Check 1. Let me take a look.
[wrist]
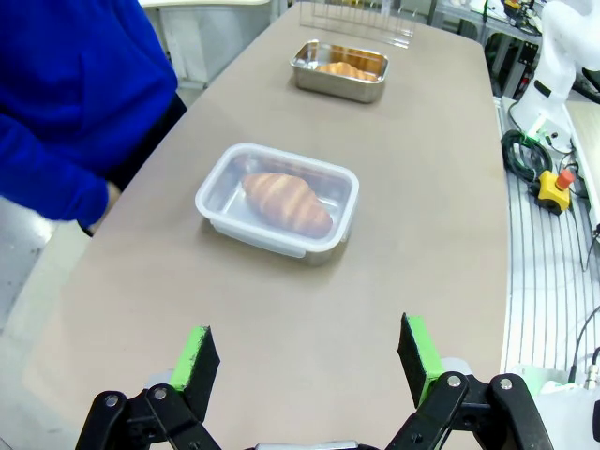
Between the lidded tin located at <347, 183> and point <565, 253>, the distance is 57 centimeters.
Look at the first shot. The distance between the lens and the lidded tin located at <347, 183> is 45 centimeters.
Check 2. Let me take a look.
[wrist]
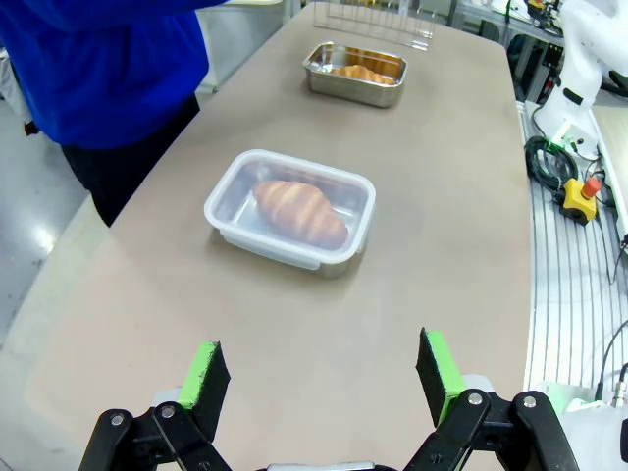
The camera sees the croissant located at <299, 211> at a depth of 44 centimeters.
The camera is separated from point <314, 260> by 39 centimeters.
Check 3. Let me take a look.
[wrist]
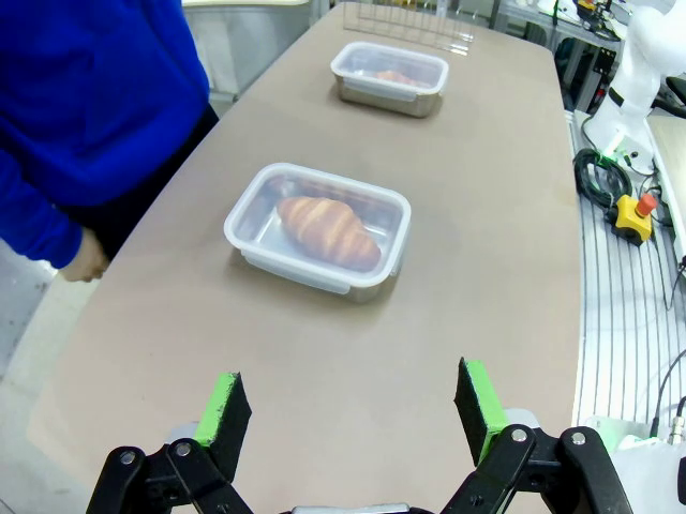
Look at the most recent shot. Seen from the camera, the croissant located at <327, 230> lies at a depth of 44 centimeters.
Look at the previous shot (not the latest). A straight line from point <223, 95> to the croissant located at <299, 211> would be 36 centimeters long.
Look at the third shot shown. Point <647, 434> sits 44 centimeters from the camera.
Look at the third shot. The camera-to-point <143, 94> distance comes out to 45 centimeters.
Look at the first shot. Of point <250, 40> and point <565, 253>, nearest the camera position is point <565, 253>.
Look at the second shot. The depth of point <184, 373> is 37 centimeters.
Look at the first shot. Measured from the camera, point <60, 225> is 153 centimeters away.
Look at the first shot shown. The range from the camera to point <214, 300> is 40 centimeters.
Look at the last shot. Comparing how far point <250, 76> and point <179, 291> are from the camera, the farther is point <250, 76>.
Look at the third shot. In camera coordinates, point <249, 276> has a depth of 45 centimeters.
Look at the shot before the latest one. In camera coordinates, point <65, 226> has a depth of 156 centimeters.
